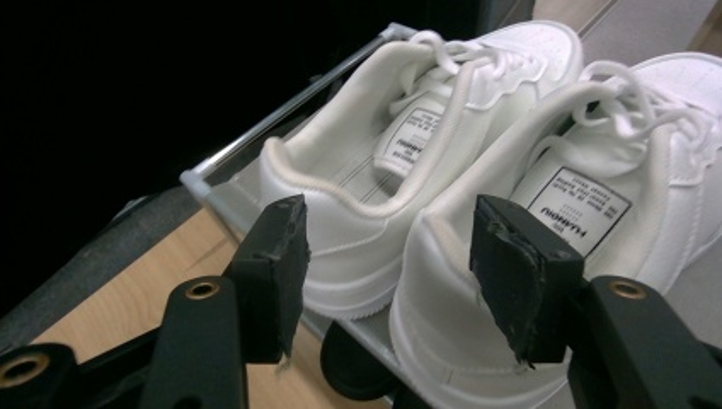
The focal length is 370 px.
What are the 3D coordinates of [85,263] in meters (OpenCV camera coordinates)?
(-1.014, 0.219, 1.359)

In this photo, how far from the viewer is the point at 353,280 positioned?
7.23 inches

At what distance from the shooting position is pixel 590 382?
6.5 cm

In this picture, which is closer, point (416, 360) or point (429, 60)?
point (416, 360)

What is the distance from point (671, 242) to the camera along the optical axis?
0.142 meters

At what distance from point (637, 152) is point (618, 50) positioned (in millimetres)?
1734

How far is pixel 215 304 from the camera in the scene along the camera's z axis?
64 millimetres

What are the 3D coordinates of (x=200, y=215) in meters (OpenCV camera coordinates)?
(-0.229, 0.016, 0.529)

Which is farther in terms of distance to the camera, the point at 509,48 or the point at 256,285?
the point at 509,48

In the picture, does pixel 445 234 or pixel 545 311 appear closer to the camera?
pixel 545 311

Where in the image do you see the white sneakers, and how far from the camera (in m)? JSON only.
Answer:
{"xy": [477, 171], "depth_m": 0.165}

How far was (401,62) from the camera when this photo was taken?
0.207 metres

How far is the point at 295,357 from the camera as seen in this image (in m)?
0.394

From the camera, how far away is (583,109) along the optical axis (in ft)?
0.599

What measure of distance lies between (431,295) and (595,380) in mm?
75

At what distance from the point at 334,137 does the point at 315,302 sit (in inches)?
3.67

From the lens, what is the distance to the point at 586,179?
7.27 inches

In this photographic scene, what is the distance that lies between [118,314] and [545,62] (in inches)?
20.41
